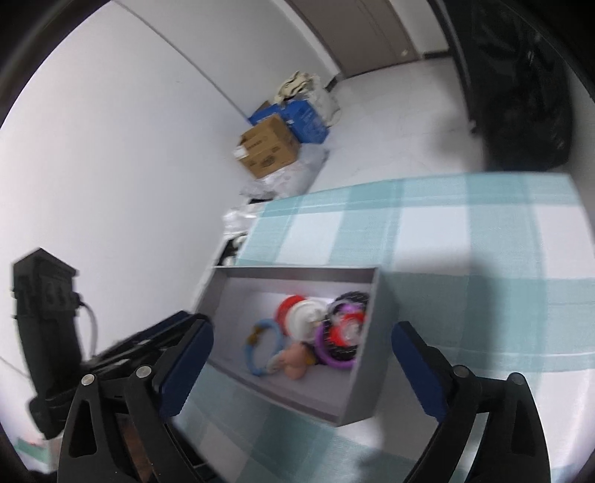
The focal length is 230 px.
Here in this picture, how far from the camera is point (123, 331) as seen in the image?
0.731 m

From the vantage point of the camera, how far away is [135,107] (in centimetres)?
64.9

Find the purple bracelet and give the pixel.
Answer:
[335, 359]

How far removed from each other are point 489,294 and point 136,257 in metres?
1.076

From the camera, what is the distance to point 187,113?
85.7 cm

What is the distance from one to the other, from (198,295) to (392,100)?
1.617 metres

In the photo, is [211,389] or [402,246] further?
[211,389]

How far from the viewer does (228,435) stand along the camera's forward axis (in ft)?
0.603

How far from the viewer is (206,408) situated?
0.218m

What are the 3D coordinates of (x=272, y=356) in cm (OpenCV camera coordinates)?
(-3.1, 9.8, 20.9)

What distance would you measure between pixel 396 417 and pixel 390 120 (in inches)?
51.79

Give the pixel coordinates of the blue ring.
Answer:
(250, 357)

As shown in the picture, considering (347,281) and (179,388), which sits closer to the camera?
(179,388)

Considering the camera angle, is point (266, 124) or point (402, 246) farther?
point (266, 124)

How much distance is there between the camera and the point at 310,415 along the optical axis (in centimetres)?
10.4

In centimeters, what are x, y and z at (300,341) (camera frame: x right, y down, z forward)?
(-0.3, 7.5, 19.6)

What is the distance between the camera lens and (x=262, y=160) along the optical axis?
3.422 ft

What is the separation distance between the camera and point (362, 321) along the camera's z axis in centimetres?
15.6

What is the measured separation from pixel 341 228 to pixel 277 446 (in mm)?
236
